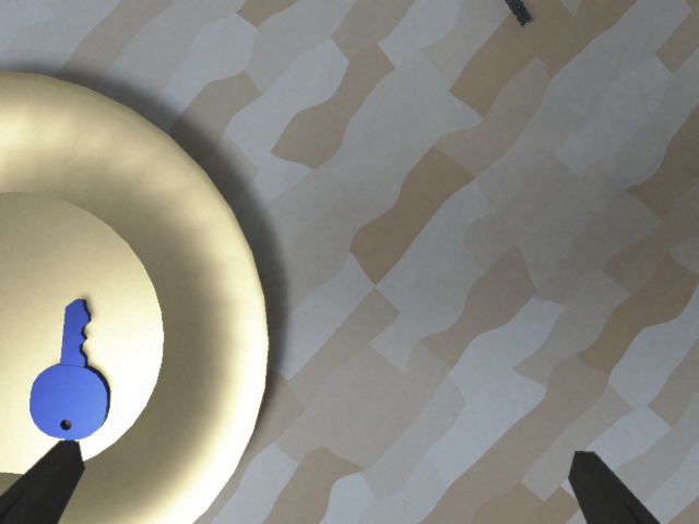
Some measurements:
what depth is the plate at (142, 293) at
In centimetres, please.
19.7 centimetres.
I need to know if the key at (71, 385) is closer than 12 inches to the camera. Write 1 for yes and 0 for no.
1
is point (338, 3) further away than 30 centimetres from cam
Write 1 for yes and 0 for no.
0
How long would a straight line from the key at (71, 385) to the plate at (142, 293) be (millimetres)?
40 millimetres.
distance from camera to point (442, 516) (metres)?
0.209 metres.
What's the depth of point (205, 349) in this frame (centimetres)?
19.2 centimetres.
